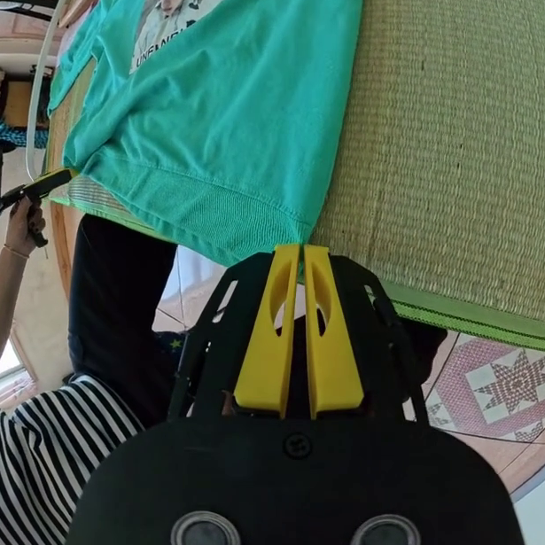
Query: I'd like the distance from the camera to the spot at (342, 184). Answer in centimeters.
Result: 21.6
Query: What's the distance to the spot at (494, 292) from the camera position in centimeters?
Result: 16.4
Query: Depth reading at the spot at (191, 292) in centimeters?
Result: 143.1
Query: How much further from the camera does the spot at (452, 180) appear to be than the spot at (182, 435) in centimeters?
Result: 11.4
Query: camera distance: the spot at (115, 409) less than the spot at (81, 329)? Yes or no?
Result: Yes.
Query: Distance from the spot at (342, 184) to the spot at (191, 292) in centimeters?
Result: 134.6
Query: Between the spot at (115, 409) and the spot at (182, 435), what's the distance in centimeters?
Result: 44.8
